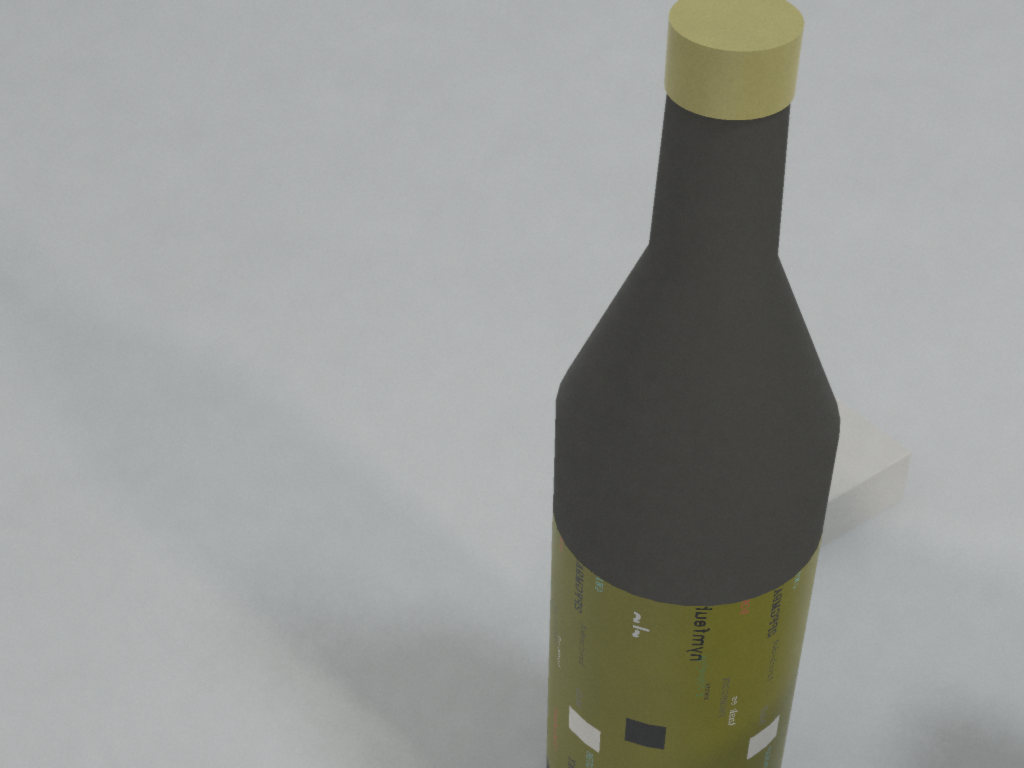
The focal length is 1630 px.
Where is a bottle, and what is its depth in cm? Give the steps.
Position in the image: (694, 438)
Opposite edges: (562, 380), (830, 388)
Apparent size = √((830 − 562)² + (388 − 380)²) = 268 px
Real size ≈ 7.0 cm
Depth = focal length × real size / apparent size = 1630 × 7.0 / 268 = 42.6 cm
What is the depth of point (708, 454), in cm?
40.2
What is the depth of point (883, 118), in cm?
90.9
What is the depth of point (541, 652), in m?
0.61
